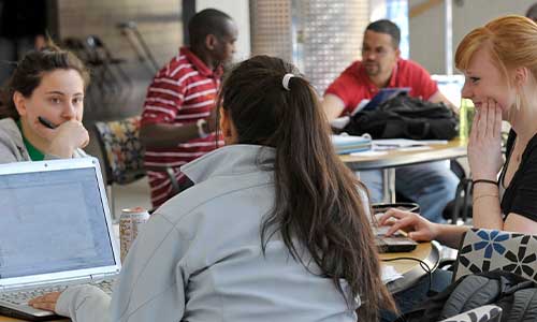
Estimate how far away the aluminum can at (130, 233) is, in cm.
236.5
